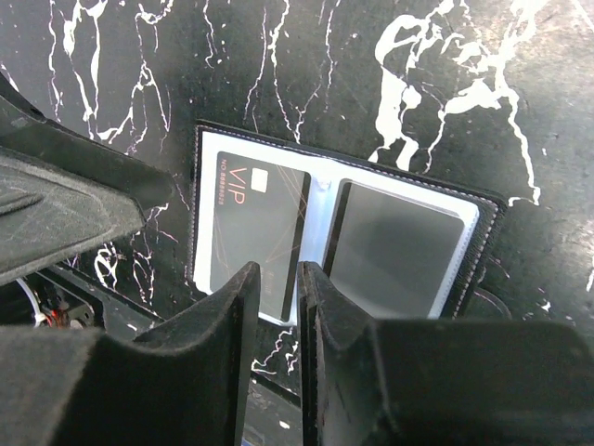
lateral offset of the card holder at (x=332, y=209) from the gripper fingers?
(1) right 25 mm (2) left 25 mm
1
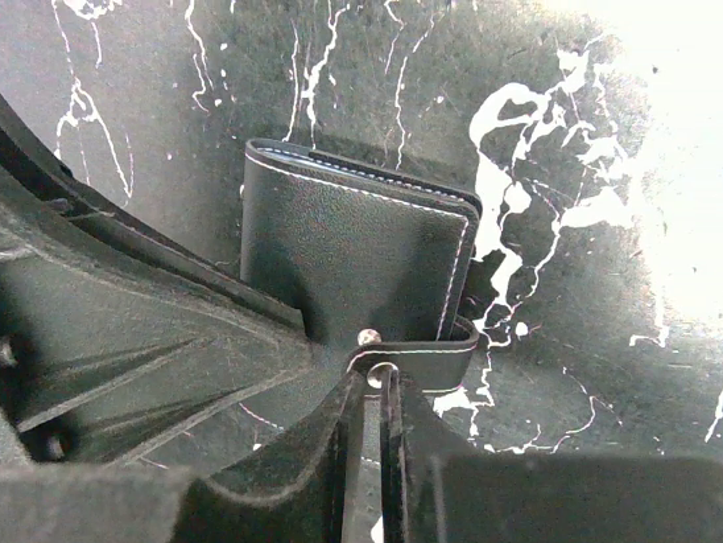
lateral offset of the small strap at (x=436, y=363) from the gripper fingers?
right 19 mm
